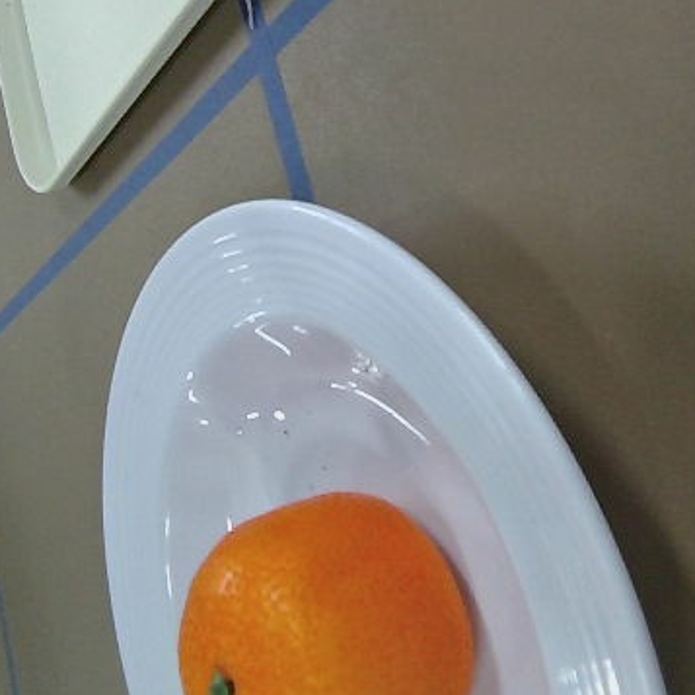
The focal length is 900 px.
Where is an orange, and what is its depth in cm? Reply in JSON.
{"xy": [324, 608], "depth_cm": 19.0}
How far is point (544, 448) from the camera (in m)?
0.157
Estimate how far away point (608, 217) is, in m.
0.185
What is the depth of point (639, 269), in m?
0.180
